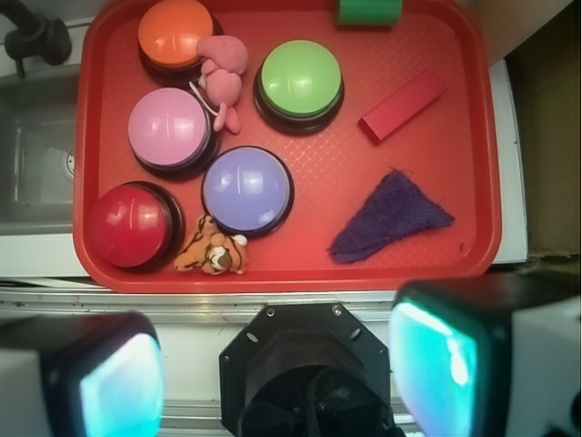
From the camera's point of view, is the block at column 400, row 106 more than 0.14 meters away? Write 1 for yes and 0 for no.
1
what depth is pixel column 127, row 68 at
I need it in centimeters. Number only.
30.6
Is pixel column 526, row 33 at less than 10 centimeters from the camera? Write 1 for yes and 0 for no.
0
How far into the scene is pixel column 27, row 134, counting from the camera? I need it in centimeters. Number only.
30.8
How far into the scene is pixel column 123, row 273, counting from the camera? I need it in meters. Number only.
0.289
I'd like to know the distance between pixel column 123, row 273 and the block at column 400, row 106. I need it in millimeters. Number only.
313
